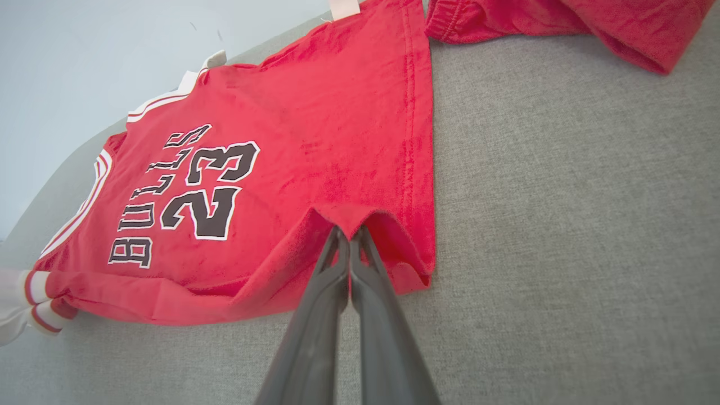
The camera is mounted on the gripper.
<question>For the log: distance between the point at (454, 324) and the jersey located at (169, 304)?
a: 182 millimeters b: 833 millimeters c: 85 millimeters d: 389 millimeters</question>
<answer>a</answer>
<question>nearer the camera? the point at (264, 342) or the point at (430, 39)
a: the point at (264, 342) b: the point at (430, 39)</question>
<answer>a</answer>
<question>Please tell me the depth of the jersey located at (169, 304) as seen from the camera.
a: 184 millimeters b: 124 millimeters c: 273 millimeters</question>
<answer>a</answer>
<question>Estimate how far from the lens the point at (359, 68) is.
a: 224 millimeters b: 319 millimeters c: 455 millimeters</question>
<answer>a</answer>
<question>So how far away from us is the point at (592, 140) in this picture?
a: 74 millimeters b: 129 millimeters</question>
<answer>b</answer>
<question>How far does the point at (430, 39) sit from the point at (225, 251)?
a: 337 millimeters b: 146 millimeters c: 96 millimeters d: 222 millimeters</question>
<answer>d</answer>
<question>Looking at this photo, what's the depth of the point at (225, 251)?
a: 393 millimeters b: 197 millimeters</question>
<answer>b</answer>
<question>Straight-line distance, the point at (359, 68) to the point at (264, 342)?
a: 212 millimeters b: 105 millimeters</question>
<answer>a</answer>
